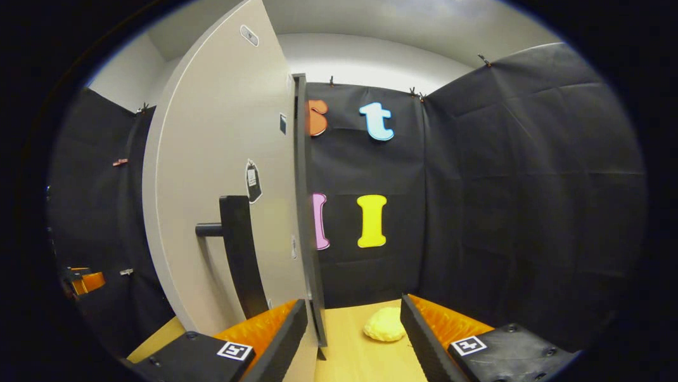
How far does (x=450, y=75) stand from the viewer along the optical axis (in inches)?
44.86

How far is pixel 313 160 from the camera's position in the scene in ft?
2.924

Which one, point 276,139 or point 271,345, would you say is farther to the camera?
point 276,139

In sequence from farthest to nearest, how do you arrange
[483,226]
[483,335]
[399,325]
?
[483,226], [399,325], [483,335]

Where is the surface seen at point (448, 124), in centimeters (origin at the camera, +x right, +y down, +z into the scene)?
(50.9, -36.7, 81.0)

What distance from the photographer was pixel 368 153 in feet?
3.095

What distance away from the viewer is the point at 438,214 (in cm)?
88.9

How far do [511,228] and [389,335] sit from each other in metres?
0.583

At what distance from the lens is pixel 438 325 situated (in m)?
0.080

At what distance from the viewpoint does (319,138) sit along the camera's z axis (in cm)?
89.8

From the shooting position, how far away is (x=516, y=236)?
471mm

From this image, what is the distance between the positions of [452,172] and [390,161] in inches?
12.07

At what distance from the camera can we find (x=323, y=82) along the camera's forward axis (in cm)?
92.2

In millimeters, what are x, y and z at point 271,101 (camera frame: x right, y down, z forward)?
(-108, -163, 283)

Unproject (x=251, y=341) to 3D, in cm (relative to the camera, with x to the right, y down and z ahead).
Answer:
(-4.8, 8.8, 7.1)

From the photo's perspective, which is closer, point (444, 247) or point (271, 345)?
point (271, 345)

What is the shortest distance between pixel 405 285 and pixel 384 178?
2.181ft

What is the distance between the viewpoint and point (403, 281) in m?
0.948

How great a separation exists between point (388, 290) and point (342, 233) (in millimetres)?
451

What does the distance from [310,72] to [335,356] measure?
57.20 inches

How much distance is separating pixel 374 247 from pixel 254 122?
861 millimetres

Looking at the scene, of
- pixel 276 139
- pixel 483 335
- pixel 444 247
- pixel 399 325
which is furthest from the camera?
pixel 444 247

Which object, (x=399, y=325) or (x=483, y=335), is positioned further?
(x=399, y=325)
